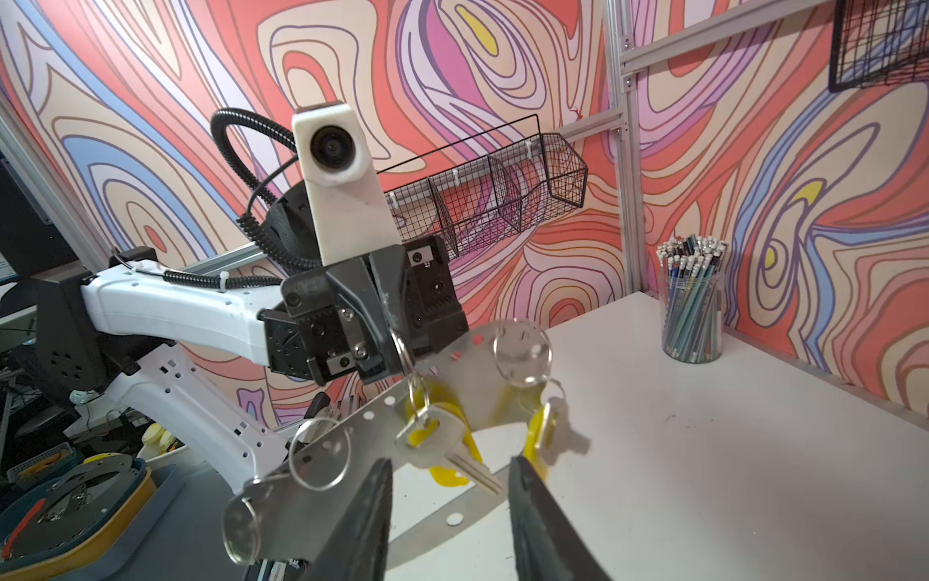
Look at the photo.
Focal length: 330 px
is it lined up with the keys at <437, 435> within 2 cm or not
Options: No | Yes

Yes

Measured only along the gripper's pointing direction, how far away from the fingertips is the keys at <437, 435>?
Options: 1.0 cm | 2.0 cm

2.0 cm

